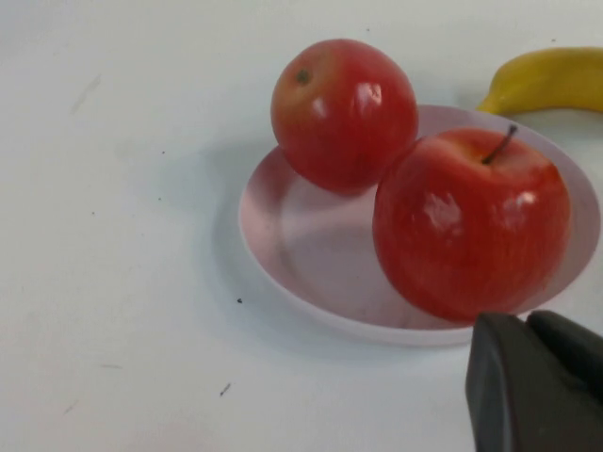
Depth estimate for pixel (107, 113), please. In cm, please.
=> 43.3 centimeters
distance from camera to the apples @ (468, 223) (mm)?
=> 238 millimeters
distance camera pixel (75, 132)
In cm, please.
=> 41.8 centimeters
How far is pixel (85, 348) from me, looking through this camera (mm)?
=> 275 millimeters
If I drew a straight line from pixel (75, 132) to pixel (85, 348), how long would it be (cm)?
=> 20.3 centimeters
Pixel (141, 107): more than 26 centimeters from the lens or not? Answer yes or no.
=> yes
